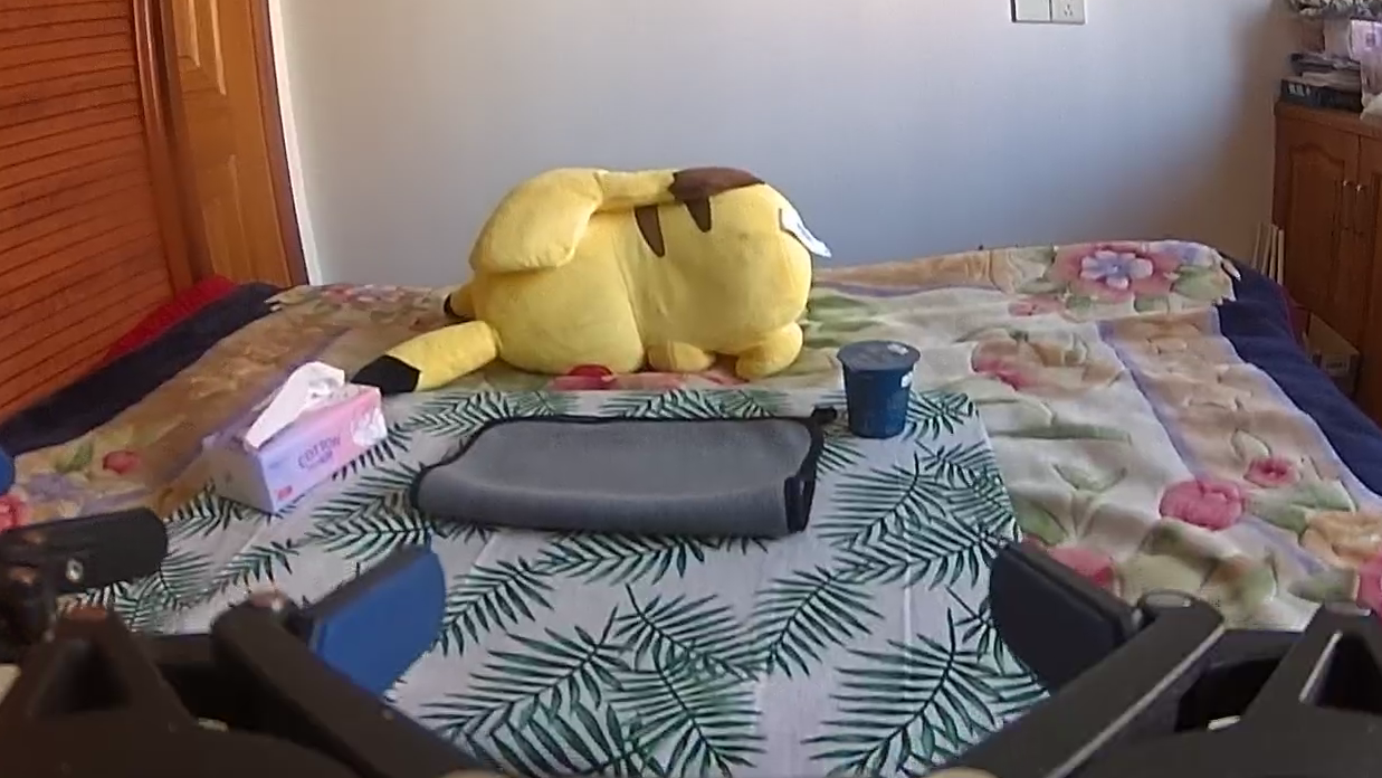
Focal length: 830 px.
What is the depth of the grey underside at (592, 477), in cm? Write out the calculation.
Physical size ≈ 26.9 cm
Endpoints: (422, 477), (788, 477)
Size in pixels = 788 − 422 = 366 px
Distance = focal length × physical size ÷ size in pixels = 830 × 26.9 ÷ 366 = 61.0 cm
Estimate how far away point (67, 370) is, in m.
0.799
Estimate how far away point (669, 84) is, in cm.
177.0
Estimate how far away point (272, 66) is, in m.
1.815
